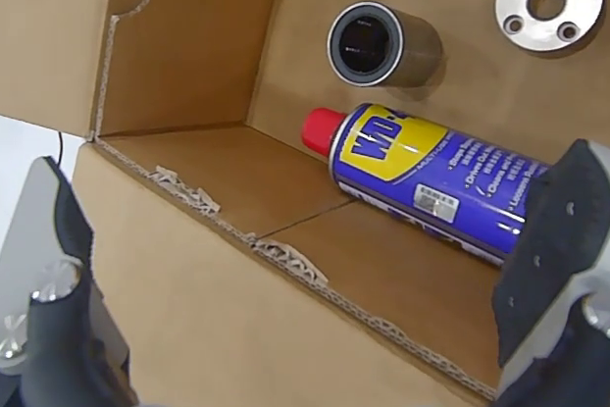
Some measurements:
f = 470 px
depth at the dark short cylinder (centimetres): 30.2
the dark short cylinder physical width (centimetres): 4.7
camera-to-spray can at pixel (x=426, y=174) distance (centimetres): 27.7
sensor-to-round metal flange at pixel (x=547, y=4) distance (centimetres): 27.9
